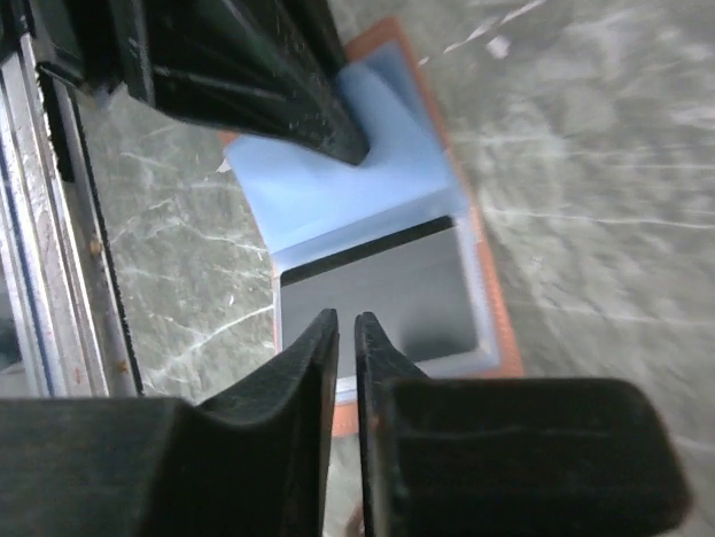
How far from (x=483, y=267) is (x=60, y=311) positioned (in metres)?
0.298

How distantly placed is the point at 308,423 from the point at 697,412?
0.461 feet

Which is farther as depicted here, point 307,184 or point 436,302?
point 307,184

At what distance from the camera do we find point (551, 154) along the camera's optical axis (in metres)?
0.167

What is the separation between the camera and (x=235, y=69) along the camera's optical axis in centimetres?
14.5

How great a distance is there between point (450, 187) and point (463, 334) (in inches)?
2.25

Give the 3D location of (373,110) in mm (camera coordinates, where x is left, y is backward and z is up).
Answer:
(-7, -190, 67)

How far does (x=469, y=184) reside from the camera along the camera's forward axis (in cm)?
17.9

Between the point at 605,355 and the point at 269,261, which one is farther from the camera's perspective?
the point at 269,261

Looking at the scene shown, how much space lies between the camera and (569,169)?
0.541ft

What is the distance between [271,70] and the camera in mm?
141

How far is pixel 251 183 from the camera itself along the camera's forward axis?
217mm

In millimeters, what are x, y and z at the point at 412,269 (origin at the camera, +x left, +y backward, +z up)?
(-22, -178, 0)

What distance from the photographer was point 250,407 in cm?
7.2

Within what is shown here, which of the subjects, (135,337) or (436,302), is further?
(135,337)

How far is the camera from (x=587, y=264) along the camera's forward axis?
0.539ft

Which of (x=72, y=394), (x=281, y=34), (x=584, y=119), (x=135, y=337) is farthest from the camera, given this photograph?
(x=72, y=394)

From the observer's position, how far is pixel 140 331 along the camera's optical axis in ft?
0.919

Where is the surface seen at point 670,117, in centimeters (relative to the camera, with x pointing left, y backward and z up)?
(-10.6, -14.9, 5.1)

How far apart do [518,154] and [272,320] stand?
140 millimetres

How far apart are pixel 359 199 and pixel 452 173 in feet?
0.135

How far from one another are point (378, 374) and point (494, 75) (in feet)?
0.454

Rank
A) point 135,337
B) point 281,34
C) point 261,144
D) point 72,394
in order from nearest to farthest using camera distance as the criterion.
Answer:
1. point 281,34
2. point 261,144
3. point 135,337
4. point 72,394
